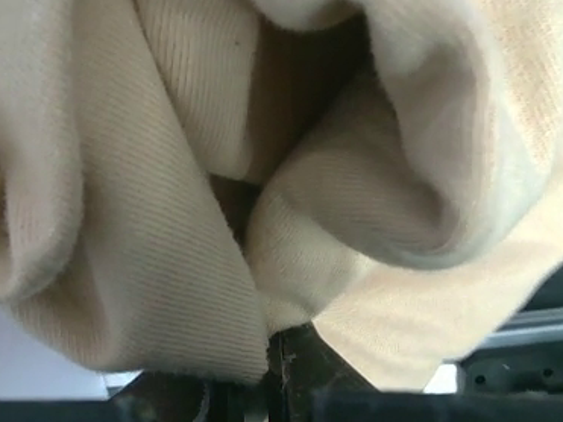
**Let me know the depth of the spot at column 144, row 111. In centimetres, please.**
About 8.4 cm

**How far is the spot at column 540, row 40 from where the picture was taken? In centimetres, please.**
About 9.5 cm

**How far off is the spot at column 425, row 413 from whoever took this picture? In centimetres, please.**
About 3.4 cm

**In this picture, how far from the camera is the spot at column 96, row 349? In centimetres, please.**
About 9.4 cm

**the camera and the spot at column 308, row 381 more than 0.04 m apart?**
Yes

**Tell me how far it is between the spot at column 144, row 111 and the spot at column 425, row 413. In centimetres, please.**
About 6.2 cm

